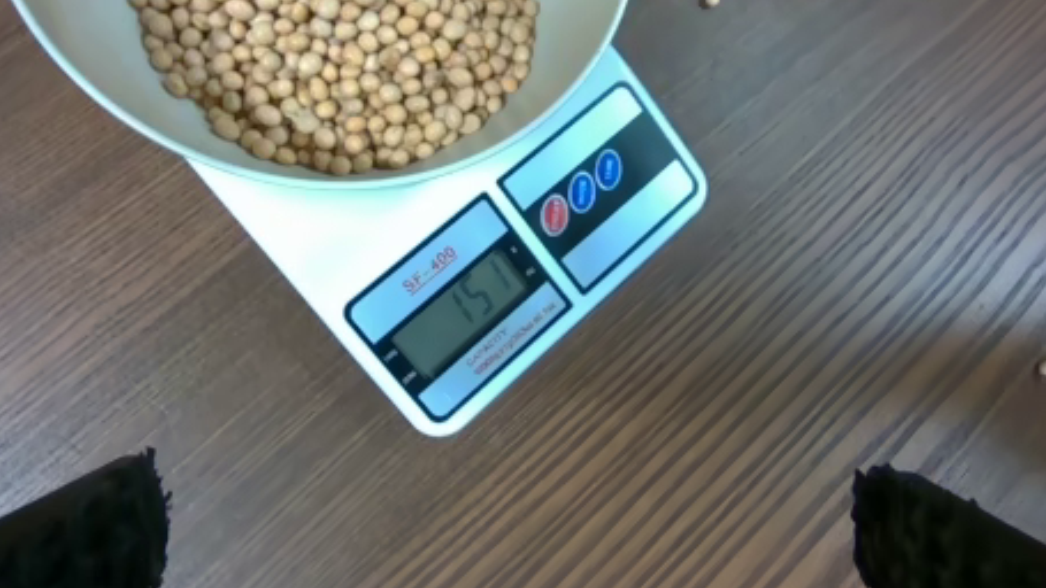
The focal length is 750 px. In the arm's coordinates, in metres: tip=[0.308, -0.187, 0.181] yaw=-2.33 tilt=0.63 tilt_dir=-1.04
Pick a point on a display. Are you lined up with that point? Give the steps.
Display: at (467, 306)
Going straight down, the gripper lands at: (425, 400)
Gap right in the picture ~ 0.014 m
Gap up in the picture ~ 0.034 m
Picture right, in the arm's axes = (cos(yaw), sin(yaw)) = (cos(-2.33), sin(-2.33)) = (-0.688, -0.725)
Picture up, in the arm's axes = (-sin(yaw), cos(yaw)) = (0.725, -0.688)
Move = gap right * picture right + gap up * picture up = 0.014 * (-0.688, -0.725) + 0.034 * (0.725, -0.688) = (0.015, -0.034) m
Goal = tip + move = (0.308, -0.187) + (0.015, -0.034) = (0.323, -0.221) m
Length of the move = sqrt(0.015**2 + (-0.034)**2) = 0.037 m
Lined up (within 0.02 m)? 0.037 >= 0.02, so no
